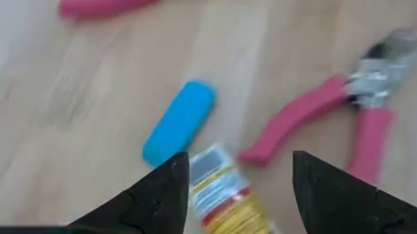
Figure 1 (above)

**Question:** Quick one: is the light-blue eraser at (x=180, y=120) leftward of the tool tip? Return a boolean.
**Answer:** true

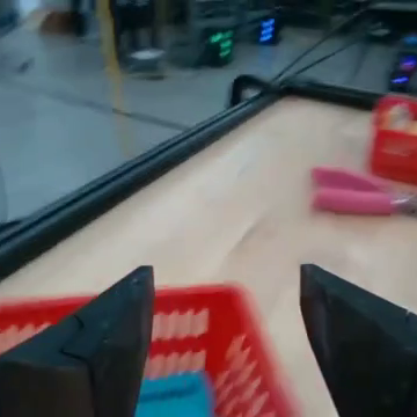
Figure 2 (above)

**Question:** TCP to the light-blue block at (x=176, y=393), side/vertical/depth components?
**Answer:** left by 1.6 cm, down by 8.6 cm, forward by 4.1 cm

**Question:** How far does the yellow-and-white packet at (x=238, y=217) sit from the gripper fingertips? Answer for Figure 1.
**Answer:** 4.4 cm

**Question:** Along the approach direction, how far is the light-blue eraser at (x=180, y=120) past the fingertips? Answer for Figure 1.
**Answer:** 6.6 cm

